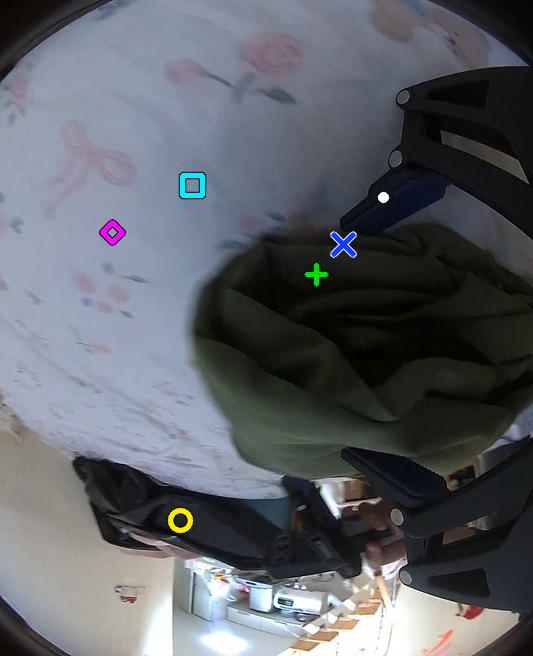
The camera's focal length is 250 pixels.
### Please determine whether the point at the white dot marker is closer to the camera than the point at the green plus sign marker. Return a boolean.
True

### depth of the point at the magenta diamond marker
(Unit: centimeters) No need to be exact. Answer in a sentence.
The camera is 10cm from the point at the magenta diamond marker.

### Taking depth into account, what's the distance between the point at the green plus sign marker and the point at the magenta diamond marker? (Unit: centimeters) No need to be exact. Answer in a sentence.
My estimate is 10cm.

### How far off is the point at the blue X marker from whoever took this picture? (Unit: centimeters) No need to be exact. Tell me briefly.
10cm from the camera.

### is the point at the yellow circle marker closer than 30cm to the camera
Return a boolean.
False

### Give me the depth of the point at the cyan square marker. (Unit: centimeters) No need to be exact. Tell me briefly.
Depth: 8cm.

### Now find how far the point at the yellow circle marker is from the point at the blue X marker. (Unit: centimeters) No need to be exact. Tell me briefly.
Straight line: 85cm.

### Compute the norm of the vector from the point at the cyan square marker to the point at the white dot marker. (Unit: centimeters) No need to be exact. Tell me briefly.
Around 7cm, point to point.

